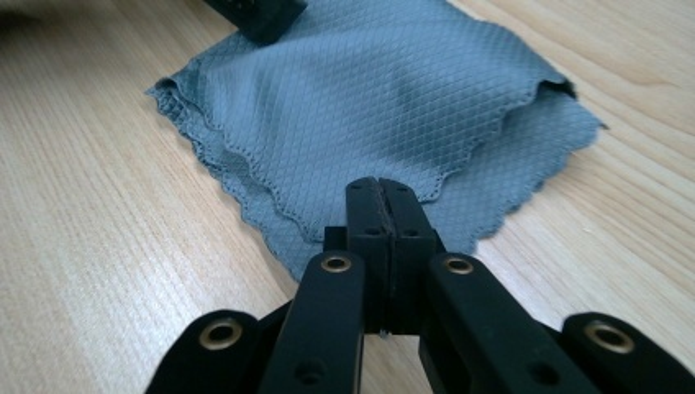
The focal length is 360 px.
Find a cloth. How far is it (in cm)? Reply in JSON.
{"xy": [361, 99], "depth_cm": 11.4}
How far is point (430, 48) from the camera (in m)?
0.105
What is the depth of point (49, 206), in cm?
12.3
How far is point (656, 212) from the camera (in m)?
0.124
